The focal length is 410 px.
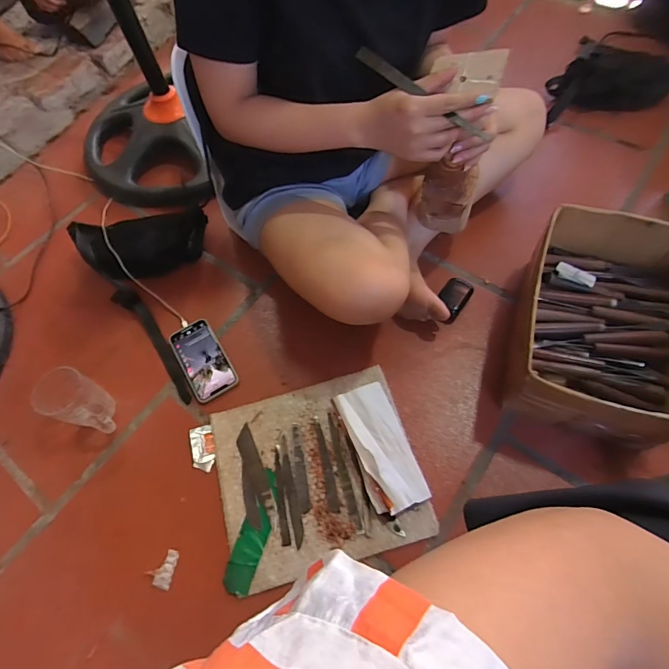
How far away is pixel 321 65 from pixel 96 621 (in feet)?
2.661

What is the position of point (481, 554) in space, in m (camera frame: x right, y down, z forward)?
(0.066, 0.098, 0.183)

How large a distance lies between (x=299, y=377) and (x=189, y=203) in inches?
17.31

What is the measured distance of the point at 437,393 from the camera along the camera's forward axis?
2.279ft

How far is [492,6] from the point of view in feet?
3.927

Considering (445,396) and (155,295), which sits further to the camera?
(155,295)

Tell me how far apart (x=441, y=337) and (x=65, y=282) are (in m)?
0.768

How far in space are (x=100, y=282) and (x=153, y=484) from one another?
1.402 ft

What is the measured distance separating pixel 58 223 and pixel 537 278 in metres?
0.989

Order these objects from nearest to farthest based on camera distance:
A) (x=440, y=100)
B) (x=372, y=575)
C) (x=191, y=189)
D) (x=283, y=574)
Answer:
(x=372, y=575)
(x=440, y=100)
(x=283, y=574)
(x=191, y=189)

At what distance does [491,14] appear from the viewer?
3.915ft

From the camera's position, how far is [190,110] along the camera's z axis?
2.092 ft

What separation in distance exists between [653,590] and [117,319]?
84.7 centimetres

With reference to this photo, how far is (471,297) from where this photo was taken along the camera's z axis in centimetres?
76.9

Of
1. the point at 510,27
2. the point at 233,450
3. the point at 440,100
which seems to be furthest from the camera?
the point at 510,27

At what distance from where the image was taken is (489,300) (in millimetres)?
760

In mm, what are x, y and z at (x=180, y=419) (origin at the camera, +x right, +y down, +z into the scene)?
(-265, 147, 706)

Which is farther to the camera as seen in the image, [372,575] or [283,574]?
[283,574]

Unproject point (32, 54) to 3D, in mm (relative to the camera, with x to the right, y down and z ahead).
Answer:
(-808, -748, 1093)

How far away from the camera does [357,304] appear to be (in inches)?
21.63

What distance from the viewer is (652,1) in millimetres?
975

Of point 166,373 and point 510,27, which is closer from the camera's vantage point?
point 166,373

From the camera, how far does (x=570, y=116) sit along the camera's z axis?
91.4 centimetres
